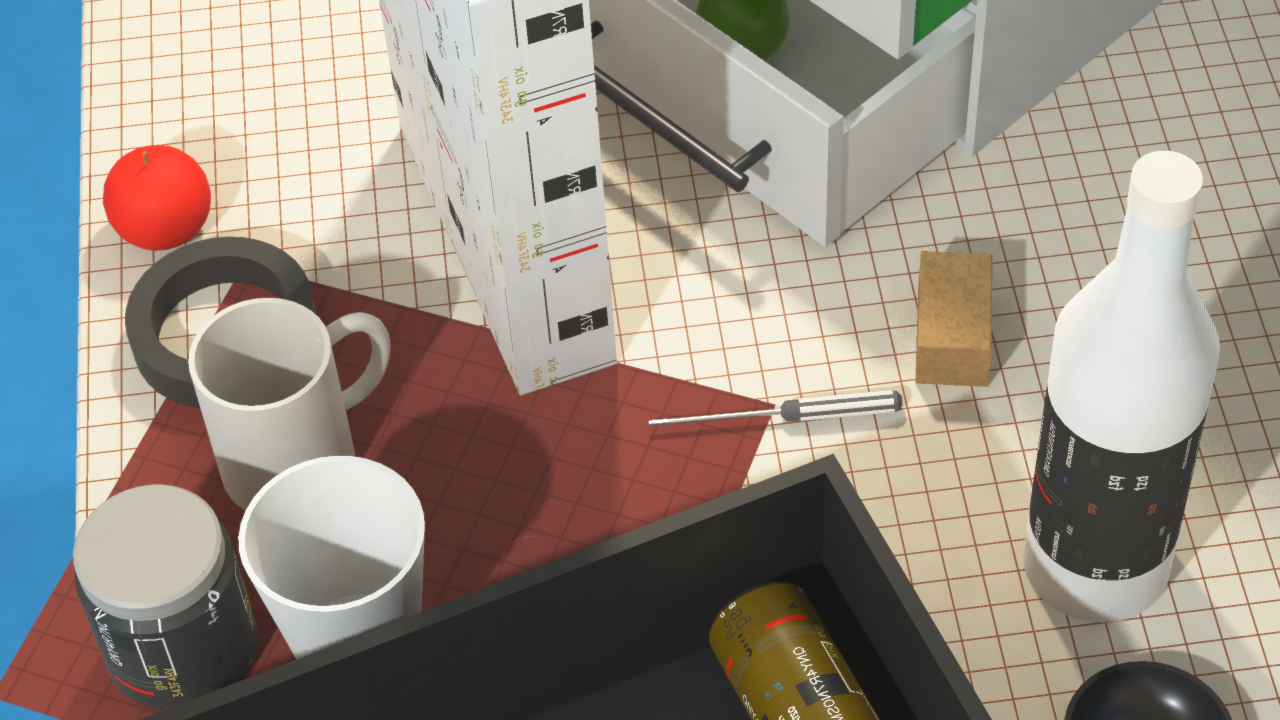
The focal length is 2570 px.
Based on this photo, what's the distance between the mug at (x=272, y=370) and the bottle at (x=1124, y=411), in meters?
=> 0.5
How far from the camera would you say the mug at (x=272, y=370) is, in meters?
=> 1.4
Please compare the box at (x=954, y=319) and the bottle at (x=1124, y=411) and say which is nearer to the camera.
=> bottle
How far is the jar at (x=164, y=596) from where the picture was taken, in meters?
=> 1.2
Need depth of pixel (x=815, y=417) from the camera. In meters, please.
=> 1.4
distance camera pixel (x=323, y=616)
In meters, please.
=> 1.2
